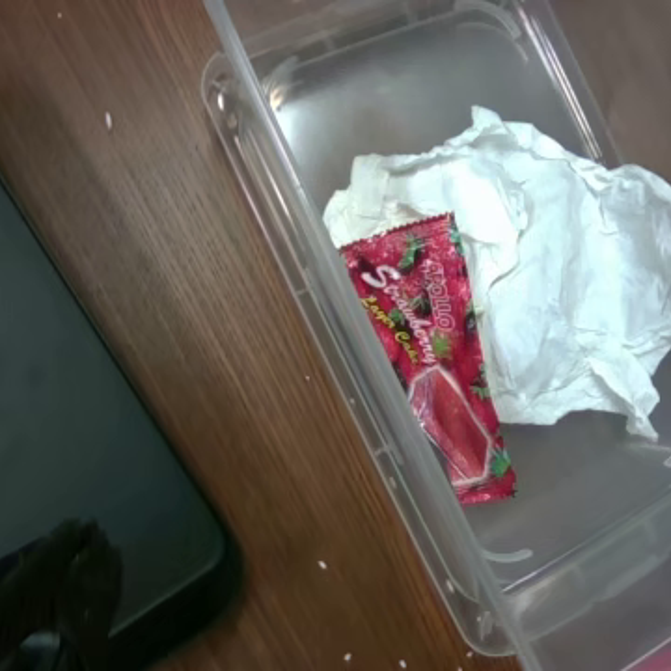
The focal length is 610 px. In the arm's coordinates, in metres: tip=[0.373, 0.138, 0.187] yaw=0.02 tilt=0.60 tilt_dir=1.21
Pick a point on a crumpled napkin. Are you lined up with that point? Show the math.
Crumpled napkin: pixel (575, 280)
Where the gripper would land, going straight down: (301, 446)
Offset right in the picture ~ 0.132 m
Offset up in the picture ~ 0.083 m
Picture right, in the arm's axes = (cos(yaw), sin(yaw)) = (cos(0.02), sin(0.02)) = (1.000, 0.020)
Picture up, in the arm's axes = (-sin(yaw), cos(yaw)) = (-0.020, 1.000)
Move = offset right * picture right + offset up * picture up = 0.132 * (1.000, 0.020) + 0.083 * (-0.020, 1.000) = (0.130, 0.086) m
Target = tip + move = (0.373, 0.138) + (0.130, 0.086) = (0.503, 0.224) m
Length of the move = sqrt(0.130**2 + 0.086**2) = 0.156 m
Lined up (within 0.02 m)? 0.156 >= 0.02, so no
